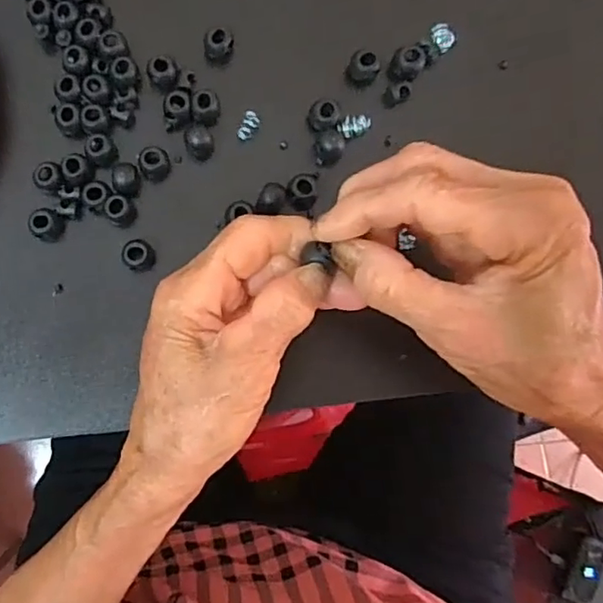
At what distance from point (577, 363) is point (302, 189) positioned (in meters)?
0.137

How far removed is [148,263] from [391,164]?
0.127 metres

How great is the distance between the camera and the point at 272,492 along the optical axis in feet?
1.724

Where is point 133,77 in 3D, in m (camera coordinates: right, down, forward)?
(-0.089, -0.116, 0.282)

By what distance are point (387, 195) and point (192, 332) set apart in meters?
0.091

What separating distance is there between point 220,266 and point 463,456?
352mm

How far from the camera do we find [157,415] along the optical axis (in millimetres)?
227

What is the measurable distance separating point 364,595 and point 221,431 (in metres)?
0.186

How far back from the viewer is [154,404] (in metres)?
0.227

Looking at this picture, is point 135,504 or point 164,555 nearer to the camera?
point 135,504

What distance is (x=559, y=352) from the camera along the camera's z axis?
0.718 feet

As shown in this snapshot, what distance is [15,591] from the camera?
0.889ft

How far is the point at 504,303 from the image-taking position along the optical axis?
218 millimetres

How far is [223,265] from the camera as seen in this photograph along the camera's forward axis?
0.768ft

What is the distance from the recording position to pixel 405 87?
302 mm

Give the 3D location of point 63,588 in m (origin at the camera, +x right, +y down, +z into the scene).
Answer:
(-0.112, 0.132, 0.256)

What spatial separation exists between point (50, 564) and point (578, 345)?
0.240 m

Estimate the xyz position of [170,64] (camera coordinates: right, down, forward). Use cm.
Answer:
(-6.9, -12.2, 28.3)

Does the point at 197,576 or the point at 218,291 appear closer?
the point at 218,291

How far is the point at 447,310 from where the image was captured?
0.221 metres
